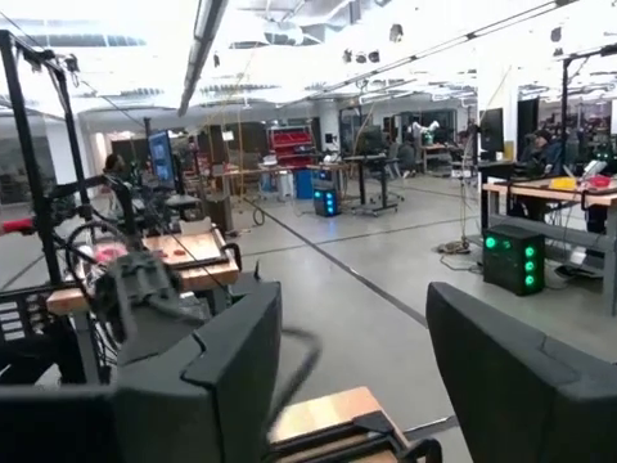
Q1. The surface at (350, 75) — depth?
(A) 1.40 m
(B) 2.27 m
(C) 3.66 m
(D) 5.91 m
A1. (D) 5.91 m

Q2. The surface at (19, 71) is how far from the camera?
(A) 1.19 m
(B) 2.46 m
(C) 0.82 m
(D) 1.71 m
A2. (D) 1.71 m

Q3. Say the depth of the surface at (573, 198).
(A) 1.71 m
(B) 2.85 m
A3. (B) 2.85 m

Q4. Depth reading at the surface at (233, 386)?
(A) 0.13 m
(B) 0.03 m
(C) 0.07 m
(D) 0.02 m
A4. (C) 0.07 m

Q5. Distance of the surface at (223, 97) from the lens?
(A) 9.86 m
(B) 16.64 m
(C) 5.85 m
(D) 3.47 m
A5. (C) 5.85 m

